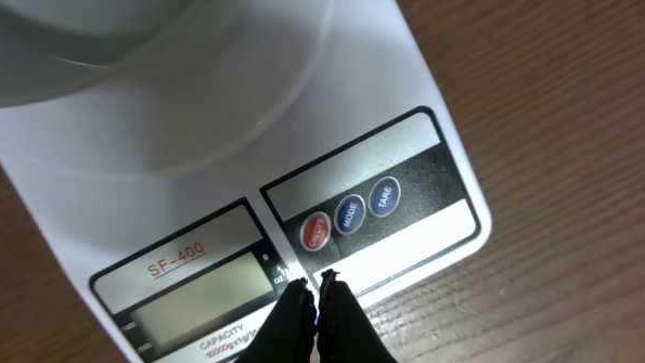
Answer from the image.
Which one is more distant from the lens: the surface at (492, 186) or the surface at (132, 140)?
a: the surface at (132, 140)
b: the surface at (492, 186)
b: the surface at (492, 186)
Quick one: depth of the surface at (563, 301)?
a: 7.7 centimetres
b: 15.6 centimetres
b: 15.6 centimetres
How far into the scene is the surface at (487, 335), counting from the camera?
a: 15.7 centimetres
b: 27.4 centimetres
a: 15.7 centimetres
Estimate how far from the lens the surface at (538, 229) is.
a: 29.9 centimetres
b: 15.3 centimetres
b: 15.3 centimetres
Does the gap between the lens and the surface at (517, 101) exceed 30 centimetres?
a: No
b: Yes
a: No
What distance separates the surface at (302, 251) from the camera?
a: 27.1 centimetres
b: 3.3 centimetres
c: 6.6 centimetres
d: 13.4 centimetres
d: 13.4 centimetres
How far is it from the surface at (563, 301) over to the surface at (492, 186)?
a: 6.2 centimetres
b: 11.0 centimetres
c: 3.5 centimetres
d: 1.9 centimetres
a: 6.2 centimetres
